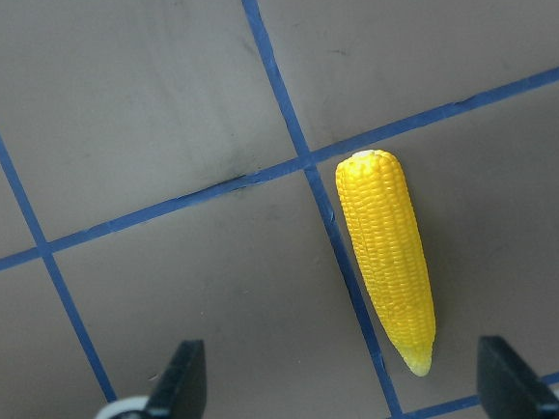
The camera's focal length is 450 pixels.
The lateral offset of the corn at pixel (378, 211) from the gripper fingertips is 4.1 cm right.
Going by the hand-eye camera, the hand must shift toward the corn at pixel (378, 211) up.
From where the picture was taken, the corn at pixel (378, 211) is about 31.4 cm away.
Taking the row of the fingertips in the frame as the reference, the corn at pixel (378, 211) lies above it.
